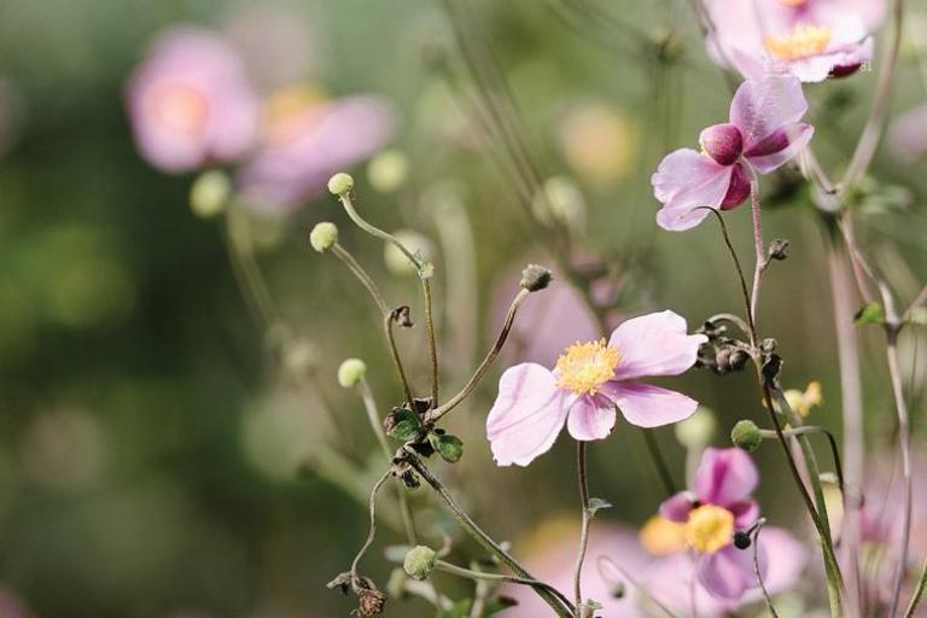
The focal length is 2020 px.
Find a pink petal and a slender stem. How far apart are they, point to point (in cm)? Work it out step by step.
Pink petal: pixel (525, 414), depth ~ 51.2 cm
Slender stem: pixel (584, 522), depth ~ 49.1 cm
Offset across the image ~ 2.9 cm
Depth offset = 51.2 - 49.1 = 2.1 cm
Distance = sqrt(offset across the image**2 + depth offset**2) = sqrt(2.9**2 + 2.1**2) = 3.6 cm
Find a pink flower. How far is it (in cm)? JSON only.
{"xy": [593, 389], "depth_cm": 51.0}
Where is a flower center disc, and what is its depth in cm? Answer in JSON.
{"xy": [587, 366], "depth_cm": 51.4}
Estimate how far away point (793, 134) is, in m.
0.500
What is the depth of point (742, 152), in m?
0.503
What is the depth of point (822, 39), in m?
0.547
